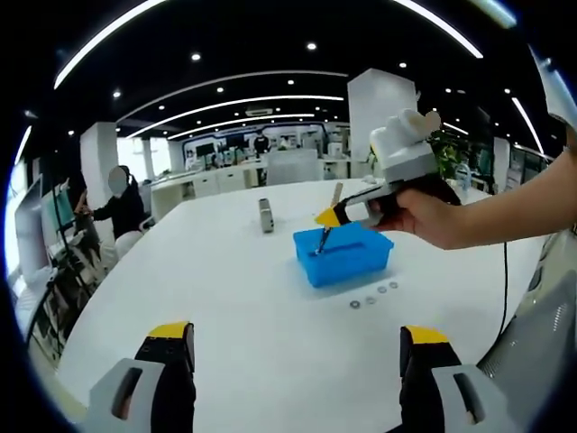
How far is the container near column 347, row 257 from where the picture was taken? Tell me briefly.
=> Its depth is about 11.9 in.
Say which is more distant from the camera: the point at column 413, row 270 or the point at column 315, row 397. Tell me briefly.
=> The point at column 413, row 270 is deeper.
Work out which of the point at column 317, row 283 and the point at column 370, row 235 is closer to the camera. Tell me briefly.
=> The point at column 317, row 283.
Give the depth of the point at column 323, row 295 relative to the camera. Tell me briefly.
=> Its depth is about 11.8 in.
